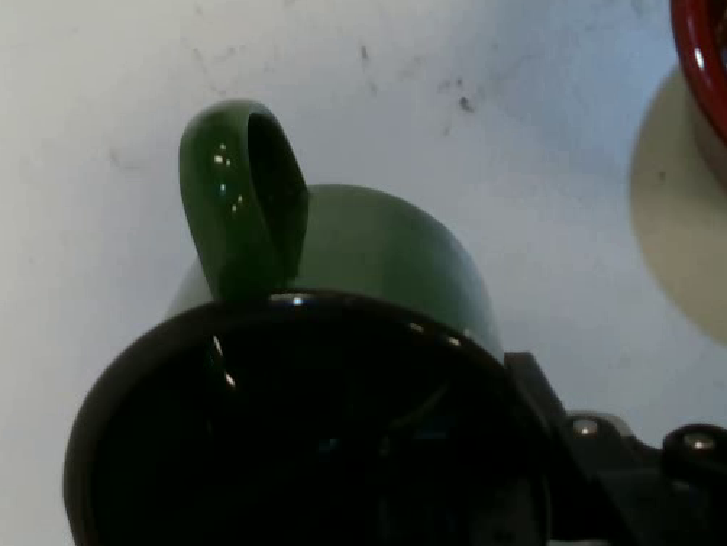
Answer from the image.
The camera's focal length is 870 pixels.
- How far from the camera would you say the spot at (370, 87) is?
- That's 0.273 meters.
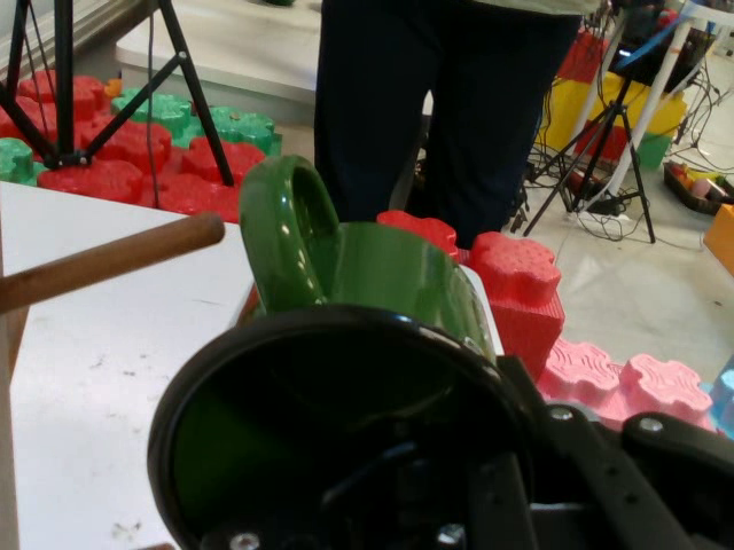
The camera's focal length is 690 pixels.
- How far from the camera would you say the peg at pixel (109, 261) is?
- That's 0.178 meters.
